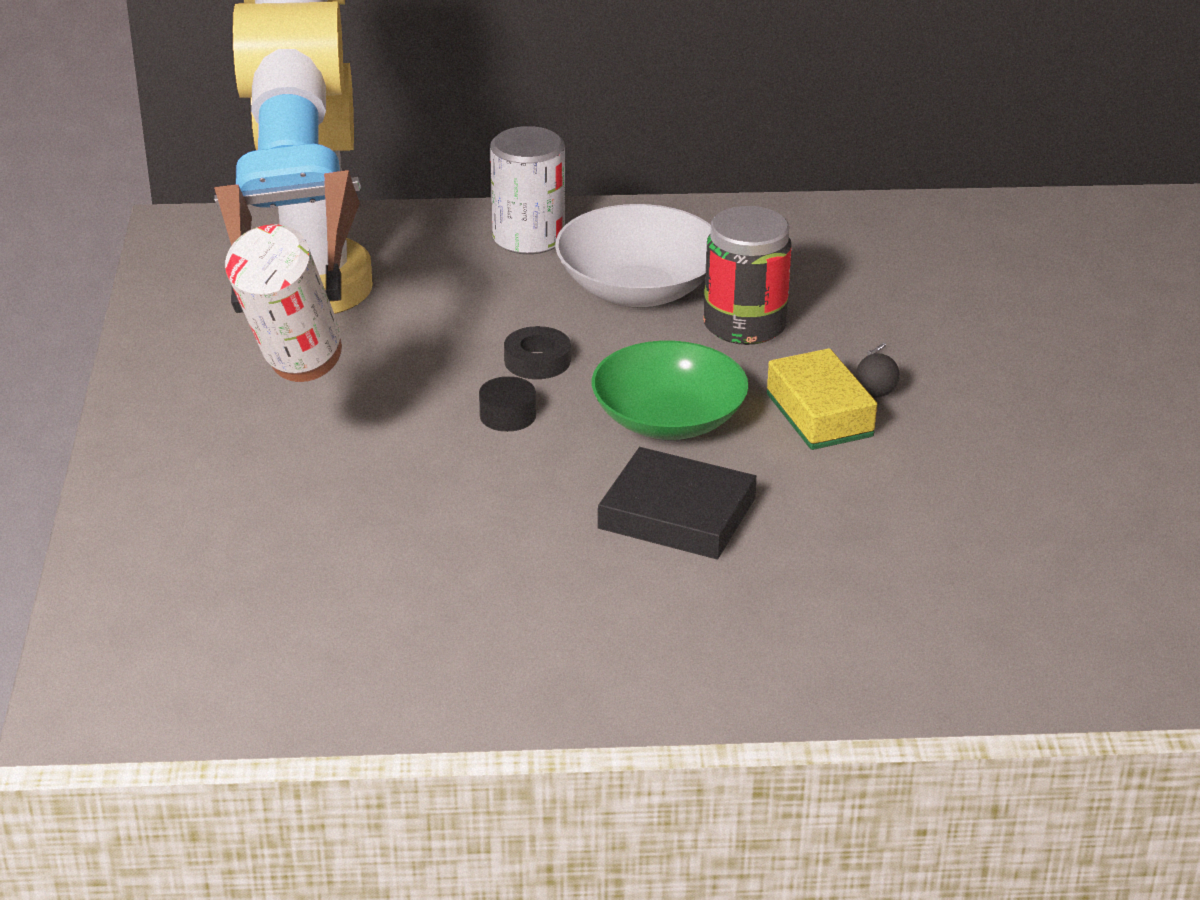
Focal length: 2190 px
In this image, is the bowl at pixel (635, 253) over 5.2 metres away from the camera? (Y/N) N
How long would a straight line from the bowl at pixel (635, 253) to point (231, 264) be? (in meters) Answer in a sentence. Measured point to point, the bowl at pixel (635, 253) and point (231, 264) are 0.58 metres apart.
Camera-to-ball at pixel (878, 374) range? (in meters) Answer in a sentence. From the look of it, the ball at pixel (878, 374) is 1.97 metres from the camera.
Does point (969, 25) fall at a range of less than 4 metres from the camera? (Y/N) Y
